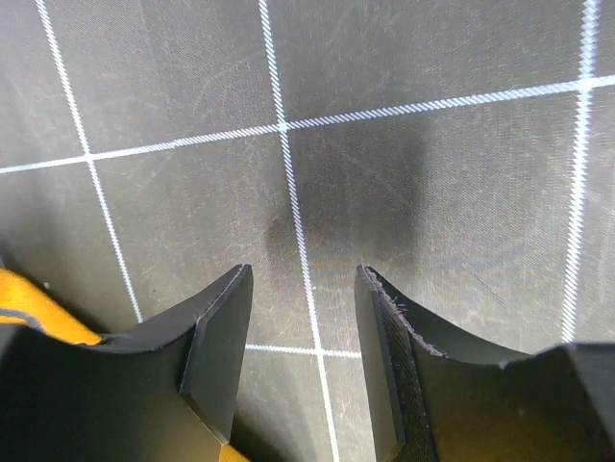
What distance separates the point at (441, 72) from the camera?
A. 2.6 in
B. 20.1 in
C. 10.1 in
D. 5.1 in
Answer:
D
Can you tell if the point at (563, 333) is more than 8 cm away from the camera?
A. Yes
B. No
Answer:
A
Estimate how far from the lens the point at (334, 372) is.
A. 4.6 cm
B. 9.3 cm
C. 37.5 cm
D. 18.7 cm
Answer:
D
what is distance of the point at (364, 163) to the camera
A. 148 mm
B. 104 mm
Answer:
A
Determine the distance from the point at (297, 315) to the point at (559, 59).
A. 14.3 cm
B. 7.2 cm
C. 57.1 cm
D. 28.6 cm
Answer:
A
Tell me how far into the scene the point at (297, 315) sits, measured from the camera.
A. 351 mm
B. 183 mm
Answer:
B
